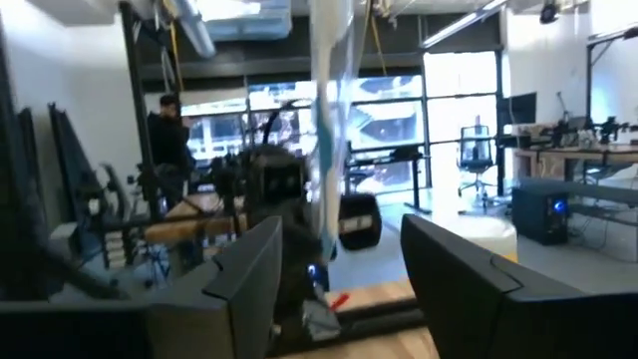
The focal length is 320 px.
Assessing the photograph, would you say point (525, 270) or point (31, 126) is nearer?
point (525, 270)

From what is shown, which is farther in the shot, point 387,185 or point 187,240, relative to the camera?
point 387,185

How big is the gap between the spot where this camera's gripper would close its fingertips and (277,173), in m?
0.232

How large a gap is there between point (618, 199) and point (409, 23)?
3.165m

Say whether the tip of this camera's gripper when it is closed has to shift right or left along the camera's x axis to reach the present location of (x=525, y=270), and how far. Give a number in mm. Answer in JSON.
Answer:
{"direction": "right", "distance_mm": 33}

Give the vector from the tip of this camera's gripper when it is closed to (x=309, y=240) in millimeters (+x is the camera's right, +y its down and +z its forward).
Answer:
(-17, 33, 150)

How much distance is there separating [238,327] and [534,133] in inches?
161.68

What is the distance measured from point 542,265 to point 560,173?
3.941 ft

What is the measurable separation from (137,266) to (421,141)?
408.1 cm

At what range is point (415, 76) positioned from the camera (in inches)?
180.25

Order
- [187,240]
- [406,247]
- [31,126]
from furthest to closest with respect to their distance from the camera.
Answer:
[31,126] → [187,240] → [406,247]

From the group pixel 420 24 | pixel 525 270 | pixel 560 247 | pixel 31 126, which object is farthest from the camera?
pixel 420 24

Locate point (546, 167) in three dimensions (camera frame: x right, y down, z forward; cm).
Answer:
(229.2, -9.2, 321.0)

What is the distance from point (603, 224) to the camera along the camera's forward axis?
276.9 centimetres

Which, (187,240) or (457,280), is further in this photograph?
(187,240)

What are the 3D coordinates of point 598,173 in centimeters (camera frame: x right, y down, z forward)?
(251.9, -2.8, 287.2)

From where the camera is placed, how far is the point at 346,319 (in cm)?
56.3

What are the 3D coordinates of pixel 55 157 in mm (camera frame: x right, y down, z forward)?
(-2829, -207, 3468)

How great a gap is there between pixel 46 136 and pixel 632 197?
5380 mm

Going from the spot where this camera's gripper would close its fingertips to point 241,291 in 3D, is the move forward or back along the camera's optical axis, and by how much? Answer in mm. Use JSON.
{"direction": "back", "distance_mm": 44}

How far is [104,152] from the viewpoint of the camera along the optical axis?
3.540 m

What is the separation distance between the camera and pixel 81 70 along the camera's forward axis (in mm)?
3471

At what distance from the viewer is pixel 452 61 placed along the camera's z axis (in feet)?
15.076

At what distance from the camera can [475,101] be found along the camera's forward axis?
15.339ft

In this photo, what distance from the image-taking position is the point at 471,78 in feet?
15.212

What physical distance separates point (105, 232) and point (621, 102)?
4.463m

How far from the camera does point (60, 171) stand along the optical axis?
3517 millimetres
